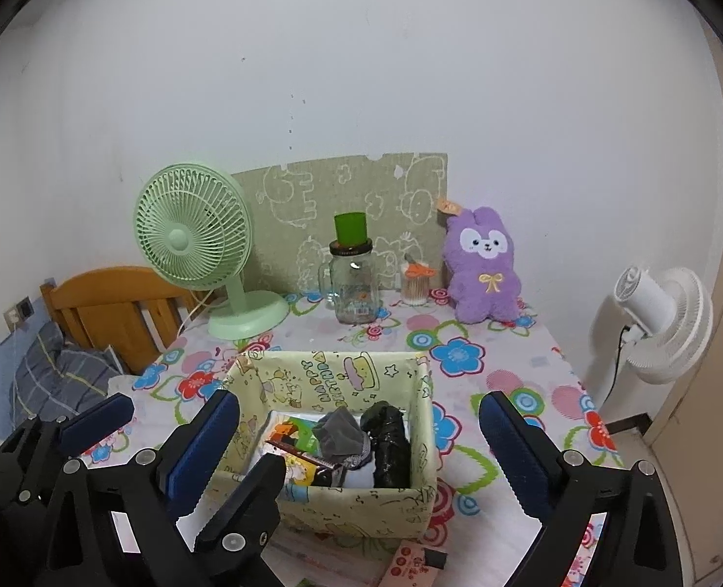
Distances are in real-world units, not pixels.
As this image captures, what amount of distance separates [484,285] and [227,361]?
0.444 m

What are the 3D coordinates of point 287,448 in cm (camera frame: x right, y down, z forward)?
(-6.6, 13.8, 23.7)

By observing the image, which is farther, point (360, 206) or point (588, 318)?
point (588, 318)

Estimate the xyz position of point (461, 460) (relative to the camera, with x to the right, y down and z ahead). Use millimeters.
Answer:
(104, 171, 264)

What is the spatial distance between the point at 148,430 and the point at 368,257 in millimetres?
434

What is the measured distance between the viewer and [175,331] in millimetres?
719

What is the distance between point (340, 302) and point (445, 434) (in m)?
0.283

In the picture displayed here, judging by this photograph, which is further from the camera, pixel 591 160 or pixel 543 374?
pixel 591 160

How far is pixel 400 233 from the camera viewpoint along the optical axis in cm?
59.7

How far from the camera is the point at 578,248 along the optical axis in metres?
0.560

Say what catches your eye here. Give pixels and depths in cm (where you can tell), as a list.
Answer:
- floral-patterned tablecloth (522, 380): 35.6 cm
- black bundled cloth (388, 443): 24.3 cm
- crumpled grey sock (344, 434): 24.2 cm
- green cup (351, 230): 46.7 cm
- white fan (664, 316)
- mint-green desk fan (197, 253): 40.0 cm

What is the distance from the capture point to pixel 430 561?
16.5cm

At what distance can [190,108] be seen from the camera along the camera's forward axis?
49.2 cm

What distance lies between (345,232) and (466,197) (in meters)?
0.264

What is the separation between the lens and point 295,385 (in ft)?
1.016

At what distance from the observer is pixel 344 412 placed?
0.266 meters

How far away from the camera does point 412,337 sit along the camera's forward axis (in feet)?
1.558

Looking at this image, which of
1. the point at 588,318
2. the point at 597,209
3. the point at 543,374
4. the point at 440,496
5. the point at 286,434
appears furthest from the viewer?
the point at 588,318
